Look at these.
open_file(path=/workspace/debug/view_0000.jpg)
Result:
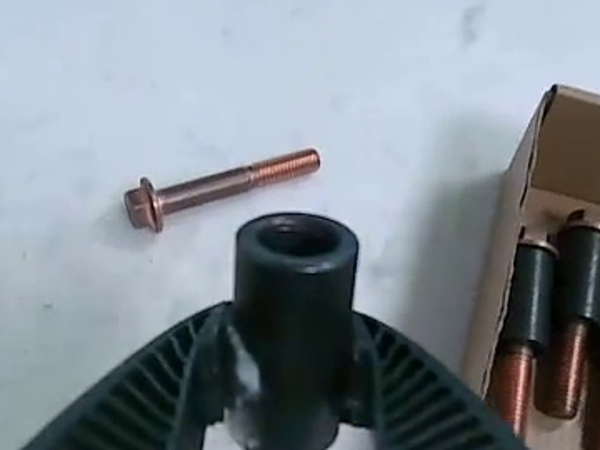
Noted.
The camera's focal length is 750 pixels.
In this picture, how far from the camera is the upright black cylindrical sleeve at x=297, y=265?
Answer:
11.6 cm.
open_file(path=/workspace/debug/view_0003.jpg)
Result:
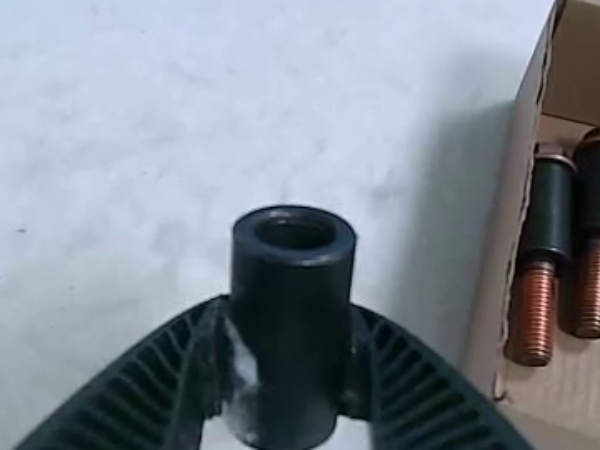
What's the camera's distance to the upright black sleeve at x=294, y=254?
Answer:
11.7 cm.
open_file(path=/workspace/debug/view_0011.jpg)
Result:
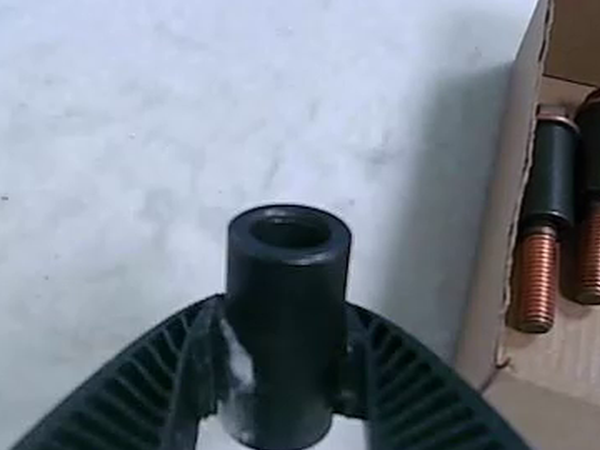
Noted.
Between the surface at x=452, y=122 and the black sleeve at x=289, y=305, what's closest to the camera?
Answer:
The black sleeve at x=289, y=305.
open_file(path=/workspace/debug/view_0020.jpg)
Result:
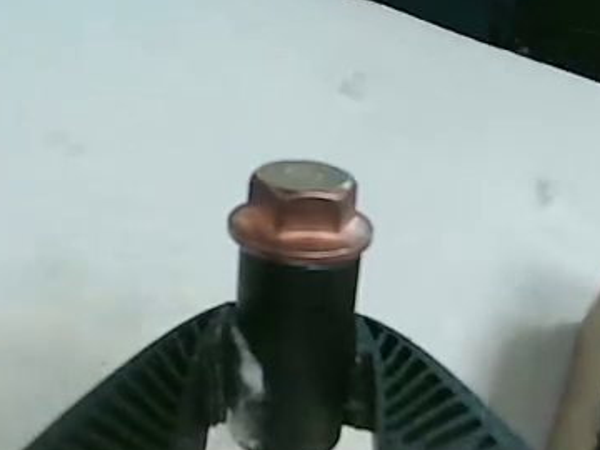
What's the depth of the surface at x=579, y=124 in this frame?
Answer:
39.7 cm.
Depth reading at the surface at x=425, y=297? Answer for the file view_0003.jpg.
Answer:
22.6 cm.
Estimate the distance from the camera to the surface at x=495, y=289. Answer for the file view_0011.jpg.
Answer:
17.0 cm.
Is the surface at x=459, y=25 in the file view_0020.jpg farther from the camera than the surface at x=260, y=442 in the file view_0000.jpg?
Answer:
Yes.
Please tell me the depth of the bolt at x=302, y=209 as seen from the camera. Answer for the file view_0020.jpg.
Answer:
11.0 cm.
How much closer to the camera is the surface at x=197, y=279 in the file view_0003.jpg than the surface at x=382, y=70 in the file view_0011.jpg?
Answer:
3.7 cm.
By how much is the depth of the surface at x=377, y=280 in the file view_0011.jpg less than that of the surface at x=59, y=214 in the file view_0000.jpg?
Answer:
5.9 cm.
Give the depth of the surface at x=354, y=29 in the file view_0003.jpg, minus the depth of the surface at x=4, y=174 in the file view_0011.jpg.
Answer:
6.5 cm.
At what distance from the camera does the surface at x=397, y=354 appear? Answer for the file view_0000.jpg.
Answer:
11.9 cm.
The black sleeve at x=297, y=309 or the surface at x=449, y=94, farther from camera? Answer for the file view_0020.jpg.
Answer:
The surface at x=449, y=94.
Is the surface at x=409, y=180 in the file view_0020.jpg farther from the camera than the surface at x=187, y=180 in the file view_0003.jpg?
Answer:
Yes.
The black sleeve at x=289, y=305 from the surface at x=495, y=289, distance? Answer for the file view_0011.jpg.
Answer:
7.5 cm.
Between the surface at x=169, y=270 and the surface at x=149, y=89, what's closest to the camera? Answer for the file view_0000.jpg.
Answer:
The surface at x=169, y=270.
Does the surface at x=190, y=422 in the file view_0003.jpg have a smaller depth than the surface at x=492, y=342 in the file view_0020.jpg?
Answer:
Yes.
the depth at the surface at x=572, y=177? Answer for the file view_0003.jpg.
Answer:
23.3 cm.
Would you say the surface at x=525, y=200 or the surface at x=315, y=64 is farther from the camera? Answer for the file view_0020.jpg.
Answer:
The surface at x=315, y=64.
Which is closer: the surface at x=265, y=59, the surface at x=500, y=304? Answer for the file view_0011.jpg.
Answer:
The surface at x=500, y=304.
